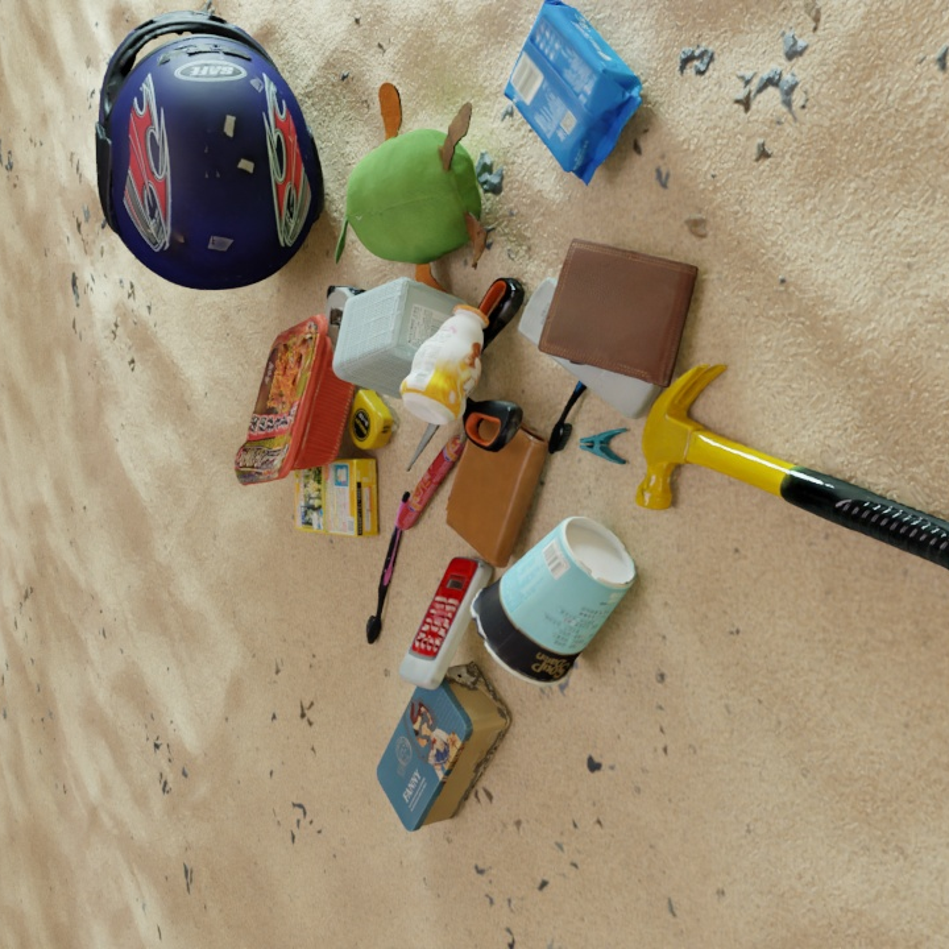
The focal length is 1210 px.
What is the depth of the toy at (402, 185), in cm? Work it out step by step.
Opposite edges: (469, 102), (423, 282)
Actual size ≈ 18.2 cm
Size in the image = √((469 − 423)² + (282 − 102)²) = 186 px
Depth = focal length × actual size / size in the image = 1210 × 18.2 / 186 = 118.4 cm
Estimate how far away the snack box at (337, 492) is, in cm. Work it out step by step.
Opposite edges: (295, 497), (378, 497)
Actual size ≈ 9.5 cm
Size in the image = 378 − 295 = 83 px
Depth = focal length × actual size / size in the image = 1210 × 9.5 / 83 = 138.5 cm
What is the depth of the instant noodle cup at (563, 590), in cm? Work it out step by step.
Opposite edges: (603, 526), (500, 665)
Actual size ≈ 14.9 cm
Size in the image = √((603 − 500)² + (665 − 526)²) = 173 px
Depth = focal length × actual size / size in the image = 1210 × 14.9 / 173 = 104.2 cm
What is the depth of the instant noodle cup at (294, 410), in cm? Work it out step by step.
Opposite edges: (322, 315), (267, 482)
Actual size ≈ 19.6 cm
Size in the image = √((322 − 267)² + (482 − 315)²) = 176 px
Depth = focal length × actual size / size in the image = 1210 × 19.6 / 176 = 134.8 cm
